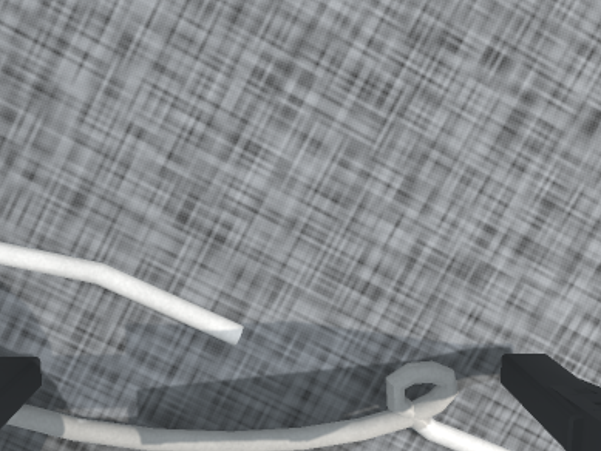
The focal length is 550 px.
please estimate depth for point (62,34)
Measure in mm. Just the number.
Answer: 114
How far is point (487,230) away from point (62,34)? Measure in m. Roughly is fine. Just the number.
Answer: 0.10
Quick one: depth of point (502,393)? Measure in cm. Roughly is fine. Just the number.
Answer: 14
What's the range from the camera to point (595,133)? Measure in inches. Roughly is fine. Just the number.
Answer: 5
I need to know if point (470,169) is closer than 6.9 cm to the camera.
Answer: Nope.
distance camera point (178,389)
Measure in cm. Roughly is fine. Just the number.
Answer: 13
